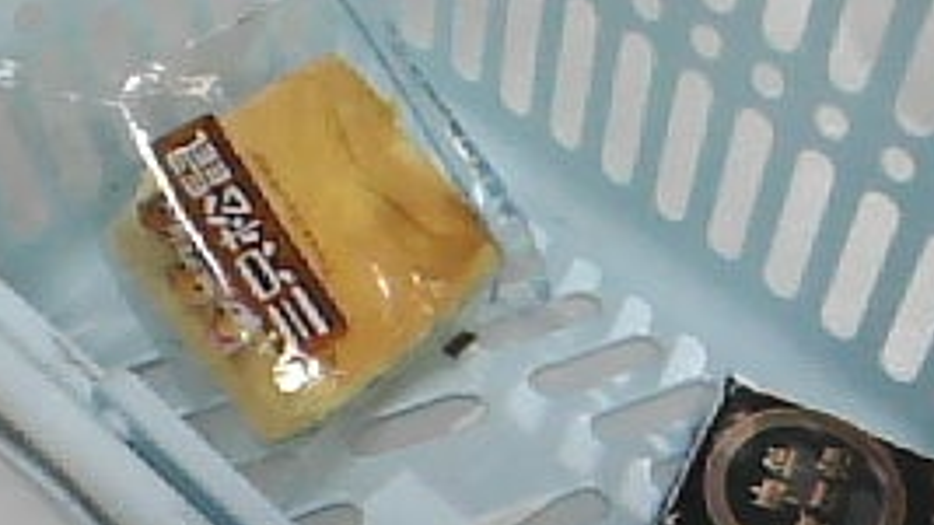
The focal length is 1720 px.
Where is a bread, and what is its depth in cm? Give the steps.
Location: (306, 309)
Endpoints: (204, 116), (398, 363)
Size in the image = √((398 - 204)² + (363 - 116)²) = 314 px
Real size ≈ 7.9 cm
Depth = focal length · real size / size in the image = 1720 · 7.9 / 314 = 43.3 cm
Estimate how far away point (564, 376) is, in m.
0.47
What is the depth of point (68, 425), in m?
0.24
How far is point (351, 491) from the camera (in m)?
0.45
